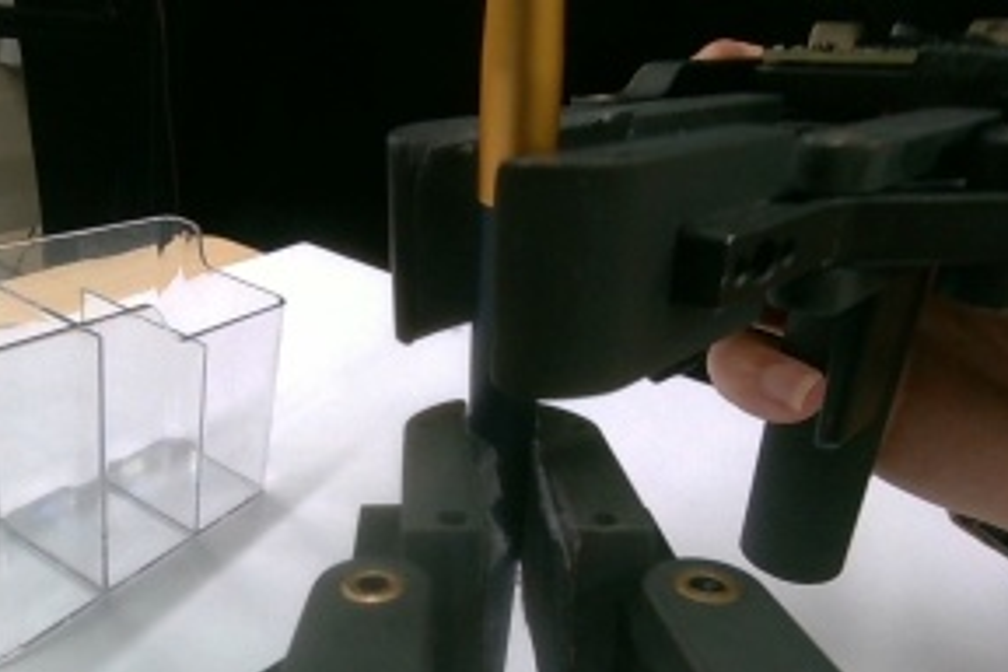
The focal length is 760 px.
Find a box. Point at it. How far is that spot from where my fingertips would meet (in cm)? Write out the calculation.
Where the fingertips would meet: at (489, 470), depth: about 11.4 cm
Box: at (50, 365), depth: about 19.5 cm
Forward = object depth - fingertip depth = 19.5 - 11.4 = 8.1 cm
Right of the fingertips: about -10.6 cm
Down from the fingertips: about -2.2 cm
Straight-line distance = sqrt(forward^2 + right^2 + down^2) = sqrt(8.1^2 + (-10.6)^2 + (-2.2)^2) = 13.5 cm
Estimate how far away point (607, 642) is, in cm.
6.9
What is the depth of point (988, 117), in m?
0.103
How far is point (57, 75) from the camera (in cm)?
115.0
